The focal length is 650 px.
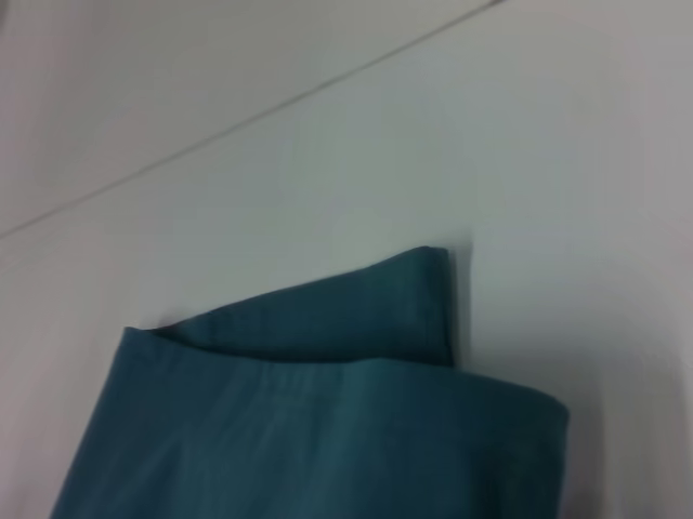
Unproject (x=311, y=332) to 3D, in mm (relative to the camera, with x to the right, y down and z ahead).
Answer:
(-20, 34, 314)

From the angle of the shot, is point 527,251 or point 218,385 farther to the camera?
point 218,385

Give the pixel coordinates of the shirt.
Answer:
(326, 434)

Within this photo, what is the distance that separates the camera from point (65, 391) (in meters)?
0.451

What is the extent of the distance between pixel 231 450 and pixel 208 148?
21.4cm

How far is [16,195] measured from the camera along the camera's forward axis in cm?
64.0

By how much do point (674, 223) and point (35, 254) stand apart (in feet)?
1.663

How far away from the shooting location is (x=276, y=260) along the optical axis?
35.5cm

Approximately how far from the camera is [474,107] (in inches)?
11.93

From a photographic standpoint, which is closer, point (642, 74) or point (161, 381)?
point (642, 74)

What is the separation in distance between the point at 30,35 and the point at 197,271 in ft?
1.822

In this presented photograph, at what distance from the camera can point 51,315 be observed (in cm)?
50.4

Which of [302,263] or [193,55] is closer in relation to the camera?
[302,263]

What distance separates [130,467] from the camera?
14.02 inches

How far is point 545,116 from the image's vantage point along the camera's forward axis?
27.6 centimetres

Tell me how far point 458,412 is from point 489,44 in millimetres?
181

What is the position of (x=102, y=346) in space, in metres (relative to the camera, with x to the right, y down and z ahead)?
(-0.167, 0.056, 0.440)

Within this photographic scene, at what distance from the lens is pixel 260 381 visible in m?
0.318
